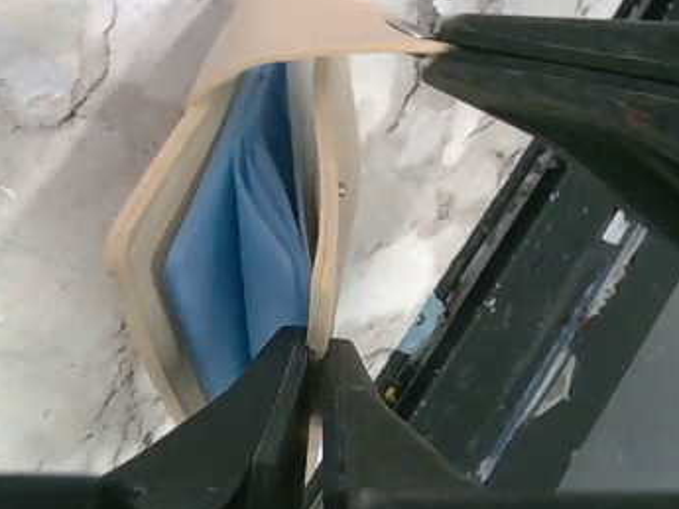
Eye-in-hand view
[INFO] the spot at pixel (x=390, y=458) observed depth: 85 mm
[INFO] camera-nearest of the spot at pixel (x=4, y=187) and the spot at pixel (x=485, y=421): the spot at pixel (x=4, y=187)
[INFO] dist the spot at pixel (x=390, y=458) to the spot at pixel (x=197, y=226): 71 mm
